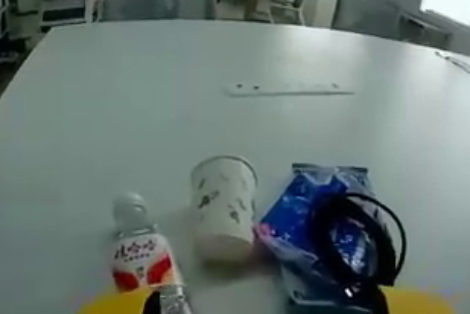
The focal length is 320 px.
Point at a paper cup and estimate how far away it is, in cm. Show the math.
Location: (224, 179)
Edge pixels: (224, 156), (224, 261)
Span in pixels = 261 − 156 = 105 px
Real span ≈ 9.4 cm
Depth = focal length × real span ÷ span in pixels = 320 × 9.4 ÷ 105 = 28.6 cm
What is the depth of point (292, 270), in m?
0.26
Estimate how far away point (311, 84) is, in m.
0.68
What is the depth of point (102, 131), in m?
0.41
